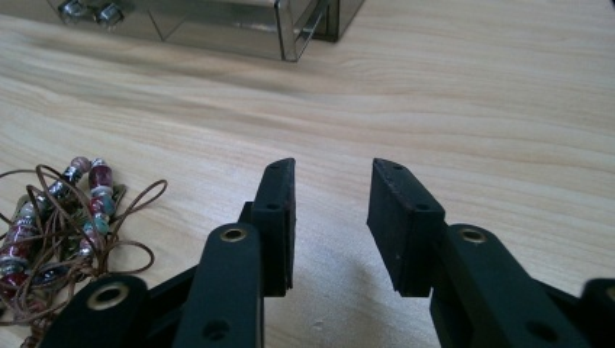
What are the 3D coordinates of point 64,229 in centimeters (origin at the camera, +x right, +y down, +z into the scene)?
(-9.5, 2.2, 12.3)

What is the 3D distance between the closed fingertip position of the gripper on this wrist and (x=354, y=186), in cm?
3.4

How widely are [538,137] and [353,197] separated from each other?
105mm

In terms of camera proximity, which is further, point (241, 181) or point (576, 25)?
point (576, 25)

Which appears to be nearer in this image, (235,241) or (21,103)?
(235,241)

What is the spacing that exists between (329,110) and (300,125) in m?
0.020

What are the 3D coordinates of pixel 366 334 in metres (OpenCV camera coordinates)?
(0.020, 0.054, 0.106)

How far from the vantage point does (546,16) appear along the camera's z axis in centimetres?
23.8

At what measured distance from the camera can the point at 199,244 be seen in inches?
5.03

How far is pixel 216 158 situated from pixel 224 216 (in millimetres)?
35

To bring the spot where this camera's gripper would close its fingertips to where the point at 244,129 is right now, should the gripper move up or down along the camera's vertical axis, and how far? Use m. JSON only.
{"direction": "up", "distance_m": 0.030}

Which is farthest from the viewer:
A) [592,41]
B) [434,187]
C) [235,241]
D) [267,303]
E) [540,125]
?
[592,41]

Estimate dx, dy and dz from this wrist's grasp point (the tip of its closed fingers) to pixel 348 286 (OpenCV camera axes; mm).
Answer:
(7, 35, 4)

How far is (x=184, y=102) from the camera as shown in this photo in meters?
0.185

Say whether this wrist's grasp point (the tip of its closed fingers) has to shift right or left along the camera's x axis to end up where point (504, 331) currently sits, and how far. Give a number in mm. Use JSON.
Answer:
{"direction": "right", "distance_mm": 20}

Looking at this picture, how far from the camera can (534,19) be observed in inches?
9.27

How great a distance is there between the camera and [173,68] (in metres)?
0.208

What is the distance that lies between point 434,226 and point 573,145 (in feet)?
0.451

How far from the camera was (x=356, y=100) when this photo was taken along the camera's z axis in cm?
18.2

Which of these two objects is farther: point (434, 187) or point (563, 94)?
point (563, 94)

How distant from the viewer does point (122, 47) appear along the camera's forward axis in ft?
0.748

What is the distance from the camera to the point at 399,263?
76 mm

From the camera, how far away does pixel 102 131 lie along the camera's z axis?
172 millimetres

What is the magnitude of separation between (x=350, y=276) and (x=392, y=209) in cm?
4.8

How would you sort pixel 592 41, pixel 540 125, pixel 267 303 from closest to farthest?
pixel 267 303 → pixel 540 125 → pixel 592 41

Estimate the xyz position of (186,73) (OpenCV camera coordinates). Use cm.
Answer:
(-7.8, -6.5, 20.4)
